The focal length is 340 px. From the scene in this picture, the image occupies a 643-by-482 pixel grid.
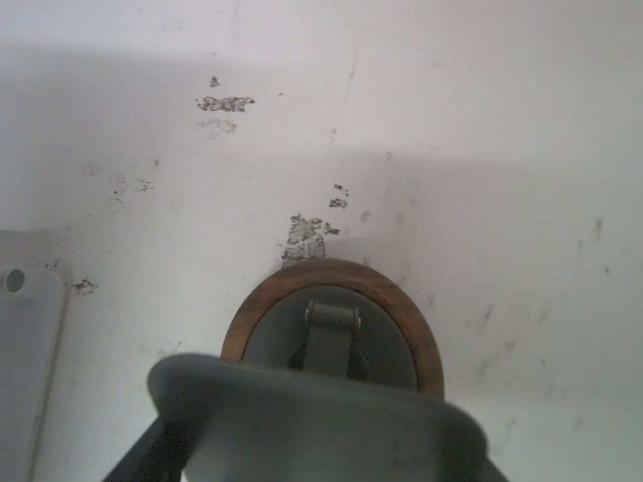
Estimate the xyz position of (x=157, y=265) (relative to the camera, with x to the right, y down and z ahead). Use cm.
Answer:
(-8.1, 1.1, 16.6)

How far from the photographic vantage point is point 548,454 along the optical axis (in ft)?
0.509

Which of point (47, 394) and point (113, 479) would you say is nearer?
point (113, 479)

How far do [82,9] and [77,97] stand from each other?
0.188ft

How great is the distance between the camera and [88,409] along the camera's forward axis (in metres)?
0.151

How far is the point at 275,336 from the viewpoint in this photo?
138 mm

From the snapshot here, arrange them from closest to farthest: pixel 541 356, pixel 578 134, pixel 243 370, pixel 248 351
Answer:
pixel 243 370
pixel 248 351
pixel 541 356
pixel 578 134

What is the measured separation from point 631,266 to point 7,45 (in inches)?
14.00

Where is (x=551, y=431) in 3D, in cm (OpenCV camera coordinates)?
(10.0, 7.8, 15.7)

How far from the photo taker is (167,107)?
184mm

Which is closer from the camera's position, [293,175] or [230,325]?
[230,325]

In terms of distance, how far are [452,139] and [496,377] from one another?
112mm

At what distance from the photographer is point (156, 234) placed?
169mm

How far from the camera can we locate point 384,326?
137mm

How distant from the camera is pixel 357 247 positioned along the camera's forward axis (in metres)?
0.171

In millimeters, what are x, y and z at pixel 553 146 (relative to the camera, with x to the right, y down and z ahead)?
(123, -48, 186)

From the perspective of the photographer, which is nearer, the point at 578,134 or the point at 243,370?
the point at 243,370

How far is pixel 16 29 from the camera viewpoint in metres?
0.191

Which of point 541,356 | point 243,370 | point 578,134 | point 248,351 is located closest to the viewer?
point 243,370

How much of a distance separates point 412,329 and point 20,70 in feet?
0.813

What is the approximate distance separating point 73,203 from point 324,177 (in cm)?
13.0

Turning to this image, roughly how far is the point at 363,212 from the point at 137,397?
0.133 meters

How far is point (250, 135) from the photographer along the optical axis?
182 mm
